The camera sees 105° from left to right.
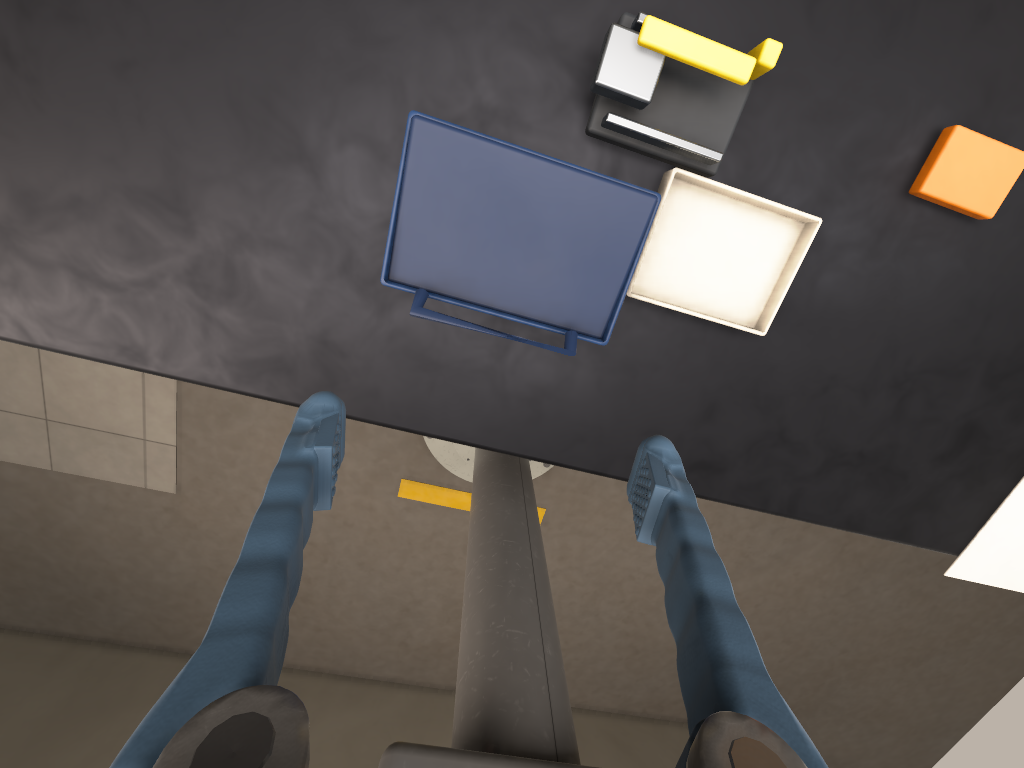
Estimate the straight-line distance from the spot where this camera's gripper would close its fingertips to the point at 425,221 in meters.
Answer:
0.243

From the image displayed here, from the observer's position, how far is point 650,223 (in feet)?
1.136

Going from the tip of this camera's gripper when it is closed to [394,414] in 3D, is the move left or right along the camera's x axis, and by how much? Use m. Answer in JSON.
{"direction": "left", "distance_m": 0.126}

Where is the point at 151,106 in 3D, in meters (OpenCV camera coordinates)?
(-0.312, -0.240, 0.342)

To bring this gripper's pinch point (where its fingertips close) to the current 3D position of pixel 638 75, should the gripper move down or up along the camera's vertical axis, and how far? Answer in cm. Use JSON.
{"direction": "up", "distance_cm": 27.2}

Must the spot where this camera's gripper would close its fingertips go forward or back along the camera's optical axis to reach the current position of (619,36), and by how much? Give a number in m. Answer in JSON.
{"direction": "forward", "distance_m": 0.129}

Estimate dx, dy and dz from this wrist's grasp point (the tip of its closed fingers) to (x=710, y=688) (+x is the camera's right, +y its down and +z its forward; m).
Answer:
(0.048, 0.034, -0.095)

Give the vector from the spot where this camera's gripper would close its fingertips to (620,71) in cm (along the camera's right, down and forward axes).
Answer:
(9.3, -27.4, 13.6)

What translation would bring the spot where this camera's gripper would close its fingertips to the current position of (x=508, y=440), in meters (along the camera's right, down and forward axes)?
(0.004, 0.040, 0.294)

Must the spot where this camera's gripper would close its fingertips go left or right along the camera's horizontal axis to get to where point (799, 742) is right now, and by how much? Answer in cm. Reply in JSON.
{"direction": "right", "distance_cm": 5.7}

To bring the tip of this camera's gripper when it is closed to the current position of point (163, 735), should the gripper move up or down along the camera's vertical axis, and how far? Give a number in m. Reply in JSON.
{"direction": "down", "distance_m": 0.022}

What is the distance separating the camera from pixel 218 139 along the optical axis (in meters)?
0.352

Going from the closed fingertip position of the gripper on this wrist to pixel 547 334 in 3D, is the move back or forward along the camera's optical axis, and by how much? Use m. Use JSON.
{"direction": "forward", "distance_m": 0.252}

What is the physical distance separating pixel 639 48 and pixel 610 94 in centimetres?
3.4

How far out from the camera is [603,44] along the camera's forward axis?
1.025 ft

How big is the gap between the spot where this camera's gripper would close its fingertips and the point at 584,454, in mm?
325

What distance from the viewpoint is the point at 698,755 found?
6.2 cm

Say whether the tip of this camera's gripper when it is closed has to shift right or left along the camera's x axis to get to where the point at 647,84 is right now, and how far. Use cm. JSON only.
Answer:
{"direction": "right", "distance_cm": 11.6}

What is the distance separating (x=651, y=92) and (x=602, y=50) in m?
0.050

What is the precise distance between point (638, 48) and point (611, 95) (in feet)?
0.111
